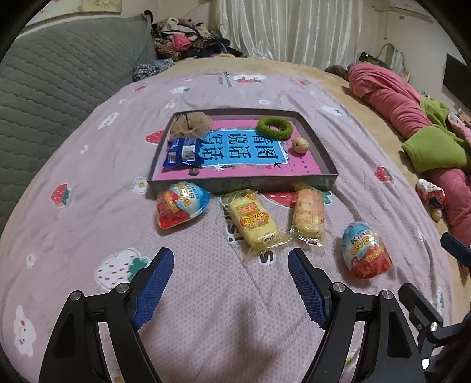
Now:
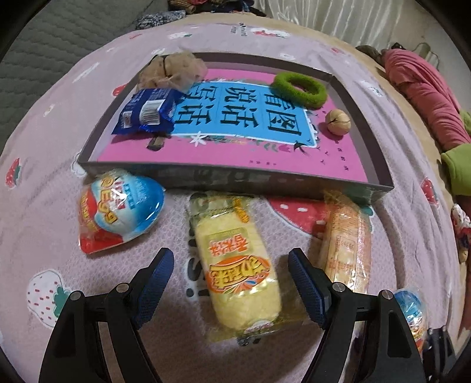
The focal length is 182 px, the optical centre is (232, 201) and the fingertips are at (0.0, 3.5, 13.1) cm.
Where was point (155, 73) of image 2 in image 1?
[181, 126]
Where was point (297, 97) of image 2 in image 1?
[273, 135]
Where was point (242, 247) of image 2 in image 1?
[254, 209]
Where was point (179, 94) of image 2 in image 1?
[200, 141]
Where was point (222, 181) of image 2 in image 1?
[237, 187]
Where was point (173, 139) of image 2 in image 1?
[204, 168]
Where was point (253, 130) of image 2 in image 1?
[249, 159]
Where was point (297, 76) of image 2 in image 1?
[272, 119]
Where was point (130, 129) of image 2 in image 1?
[175, 163]
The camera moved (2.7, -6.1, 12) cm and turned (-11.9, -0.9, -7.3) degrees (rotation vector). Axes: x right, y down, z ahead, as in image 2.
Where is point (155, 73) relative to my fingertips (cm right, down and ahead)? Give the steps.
Same point in image 1: (181, 126)
Lens distortion: too large to triangulate
Depth by eye: about 17.3 cm
Right of the camera: about -9.8 cm
Down from the camera: about -16.3 cm
From the fingertips = (right, down, depth) - fingertips = (-9.8, -16.3, 17.3) - (0.0, 3.5, 13.1) = (-9.8, -19.8, 4.2) cm
If I closed now, would that point be between the fingertips? no
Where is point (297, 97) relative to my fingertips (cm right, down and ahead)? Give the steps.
Same point in image 1: (273, 135)
Lens distortion: too large to triangulate
Depth by eye: about 19.6 cm
Right of the camera: about 8.3 cm
Down from the camera: about -13.4 cm
From the fingertips = (right, down, depth) - fingertips = (8.3, -13.4, 19.6) - (0.0, 3.5, 13.1) = (8.3, -16.9, 6.5) cm
If I closed now, would that point be between the fingertips? no
